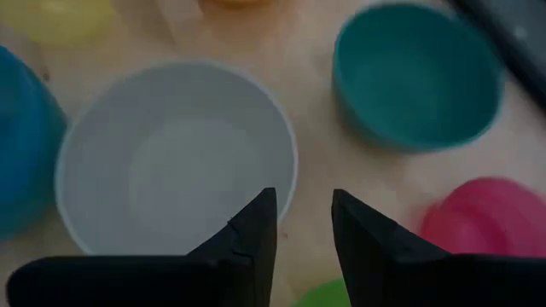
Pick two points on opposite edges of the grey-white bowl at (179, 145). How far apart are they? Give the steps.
Real span ≈ 17.5 cm
Opposite edges: (57, 200), (286, 118)
Apparent span = √((286 - 57)² + (200 - 118)²) = 243 px
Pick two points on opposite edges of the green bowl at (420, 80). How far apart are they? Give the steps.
Real span ≈ 15.3 cm
Opposite edges: (333, 77), (502, 77)
Apparent span = 502 - 333 = 169 px
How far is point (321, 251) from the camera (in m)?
0.25
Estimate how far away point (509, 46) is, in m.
0.33
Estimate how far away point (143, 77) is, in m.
0.23
